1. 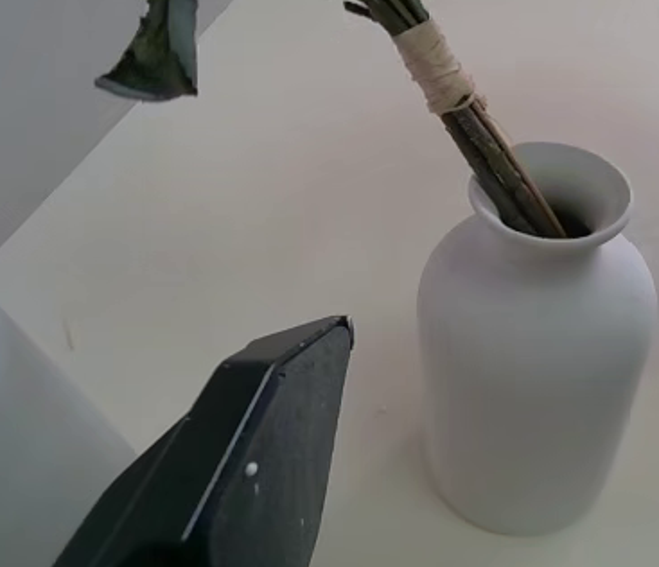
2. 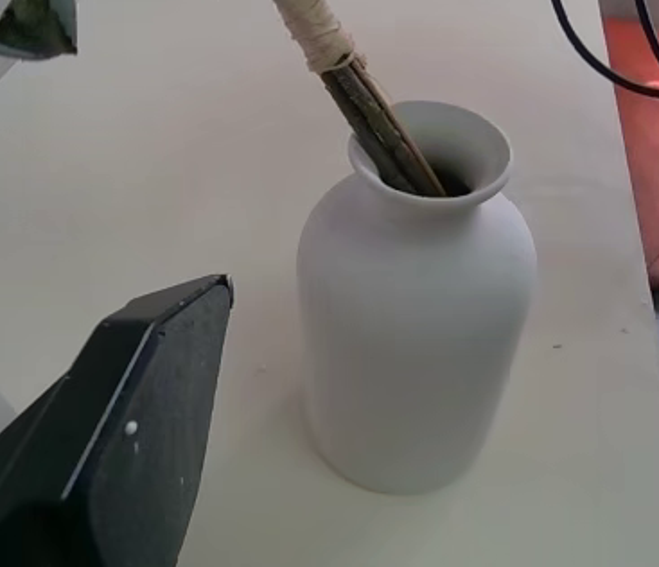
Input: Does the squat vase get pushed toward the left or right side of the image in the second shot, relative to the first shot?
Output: left
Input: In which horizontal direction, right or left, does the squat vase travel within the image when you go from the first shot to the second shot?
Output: left
